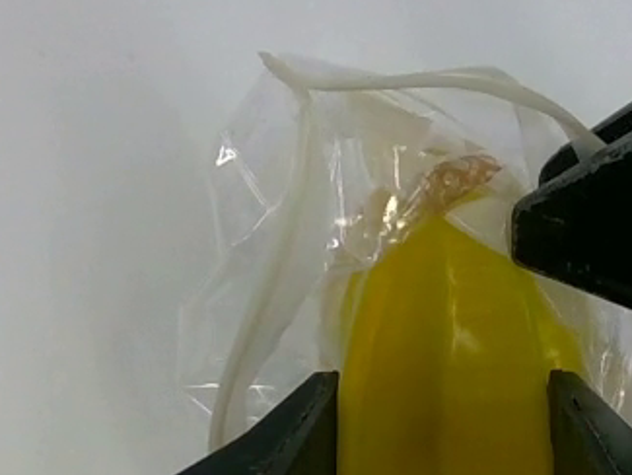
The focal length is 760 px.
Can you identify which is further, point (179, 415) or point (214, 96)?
point (214, 96)

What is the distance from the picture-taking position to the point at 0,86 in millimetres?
314

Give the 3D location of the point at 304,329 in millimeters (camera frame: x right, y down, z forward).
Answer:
(-4, 34, 280)

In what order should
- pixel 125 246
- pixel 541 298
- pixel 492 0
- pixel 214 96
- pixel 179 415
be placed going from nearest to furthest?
pixel 541 298, pixel 179 415, pixel 125 246, pixel 214 96, pixel 492 0

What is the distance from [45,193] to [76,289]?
39 millimetres

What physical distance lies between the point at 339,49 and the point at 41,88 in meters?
0.118

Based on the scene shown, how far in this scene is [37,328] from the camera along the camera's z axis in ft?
0.921

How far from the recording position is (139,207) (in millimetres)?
301

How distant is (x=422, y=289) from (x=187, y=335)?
168 millimetres

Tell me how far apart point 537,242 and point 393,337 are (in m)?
0.030

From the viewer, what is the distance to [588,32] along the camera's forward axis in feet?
1.161

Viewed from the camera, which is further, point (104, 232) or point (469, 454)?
point (104, 232)

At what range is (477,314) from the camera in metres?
0.129

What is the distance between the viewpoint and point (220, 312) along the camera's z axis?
287mm

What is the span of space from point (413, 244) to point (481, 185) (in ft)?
0.058

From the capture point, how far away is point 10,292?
28.5 cm

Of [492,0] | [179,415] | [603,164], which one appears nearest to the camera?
[603,164]

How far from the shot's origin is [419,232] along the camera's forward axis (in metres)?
0.136

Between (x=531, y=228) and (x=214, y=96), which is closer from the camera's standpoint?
(x=531, y=228)

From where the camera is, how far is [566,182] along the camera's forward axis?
0.375ft

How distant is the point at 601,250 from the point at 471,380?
0.032 meters

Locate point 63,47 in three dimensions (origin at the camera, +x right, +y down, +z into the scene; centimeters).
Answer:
(-9.7, -7.4, 32.3)

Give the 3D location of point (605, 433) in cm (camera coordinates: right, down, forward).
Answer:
(4.1, 2.8, 10.2)
